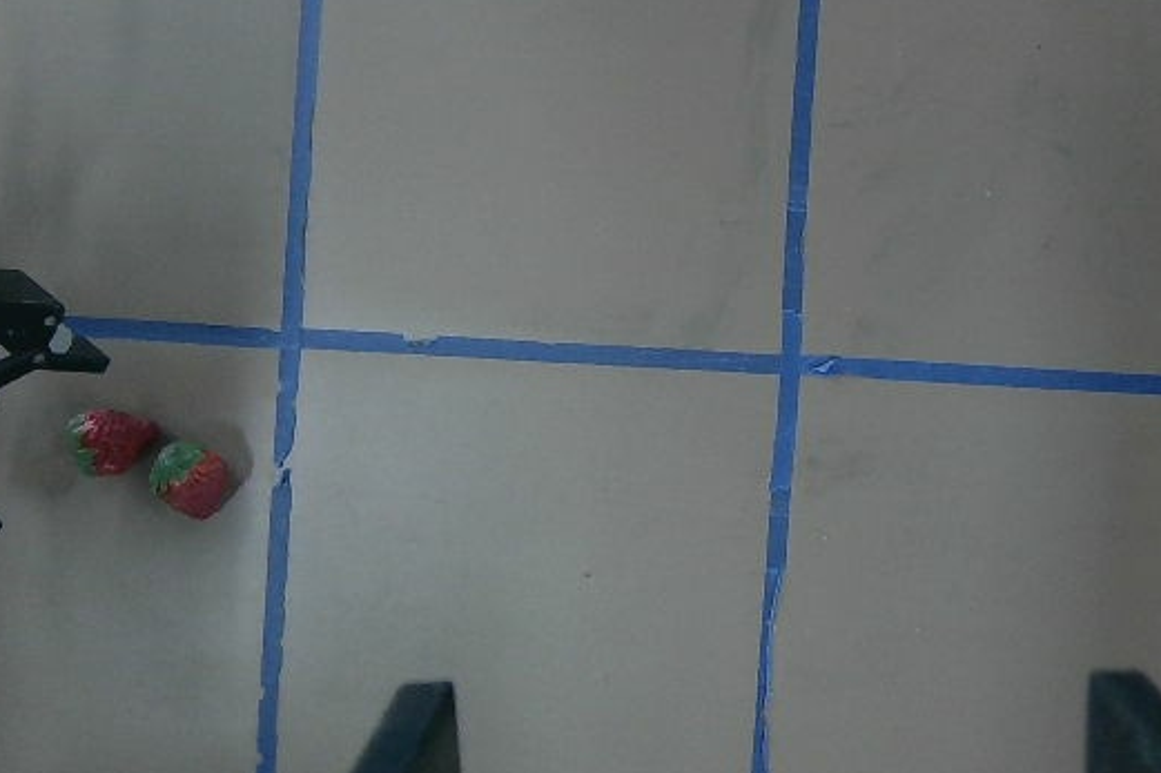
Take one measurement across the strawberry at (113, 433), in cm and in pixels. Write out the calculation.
True size ≈ 2.9 cm
Edge pixels: (113, 411), (113, 473)
Size in the image = 473 - 411 = 62 px
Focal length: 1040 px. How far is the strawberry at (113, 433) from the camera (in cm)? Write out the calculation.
Distance from the camera = focal length · true size / size in the image = 1040 · 2.9 / 62 = 48.6 cm
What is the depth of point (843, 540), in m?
0.509
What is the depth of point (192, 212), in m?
0.501
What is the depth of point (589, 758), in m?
0.506
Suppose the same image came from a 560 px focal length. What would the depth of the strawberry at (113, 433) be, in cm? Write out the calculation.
Distance from the camera = focal length · true size / size in the image = 560 · 2.9 / 62 = 26.2 cm
